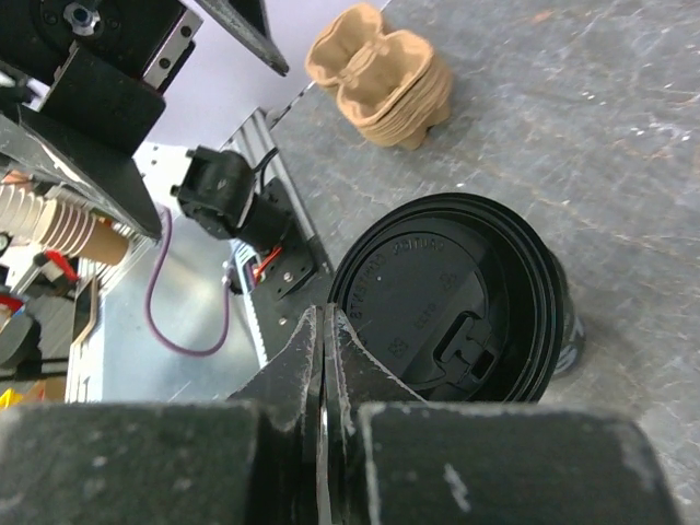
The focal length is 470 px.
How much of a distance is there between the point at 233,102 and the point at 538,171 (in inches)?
22.24

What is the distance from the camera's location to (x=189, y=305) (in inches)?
27.28

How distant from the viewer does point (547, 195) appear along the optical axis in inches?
15.91

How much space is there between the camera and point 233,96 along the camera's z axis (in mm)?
795

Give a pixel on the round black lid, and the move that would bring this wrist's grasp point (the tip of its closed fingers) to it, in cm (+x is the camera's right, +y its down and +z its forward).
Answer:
(448,301), offset (4.1, -0.4, 1.2)

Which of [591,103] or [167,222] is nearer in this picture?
[591,103]

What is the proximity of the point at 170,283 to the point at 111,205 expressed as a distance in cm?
59.6

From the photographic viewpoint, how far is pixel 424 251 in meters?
0.157

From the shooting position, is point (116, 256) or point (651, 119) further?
point (116, 256)

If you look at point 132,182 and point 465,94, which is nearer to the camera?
point 132,182

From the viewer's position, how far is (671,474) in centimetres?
28.0

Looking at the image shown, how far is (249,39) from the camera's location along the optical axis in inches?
7.09

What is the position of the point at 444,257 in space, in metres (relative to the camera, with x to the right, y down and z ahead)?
(0.031, -0.002, 0.159)

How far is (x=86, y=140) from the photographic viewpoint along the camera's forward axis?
9.16 inches

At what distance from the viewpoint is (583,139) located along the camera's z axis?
1.326 feet

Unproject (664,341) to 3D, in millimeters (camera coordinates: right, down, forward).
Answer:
(201, 51, 309)

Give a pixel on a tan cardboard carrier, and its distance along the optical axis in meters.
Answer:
[383, 77], 0.525 meters

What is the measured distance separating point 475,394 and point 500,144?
348 millimetres

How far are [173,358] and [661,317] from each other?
1.903 feet
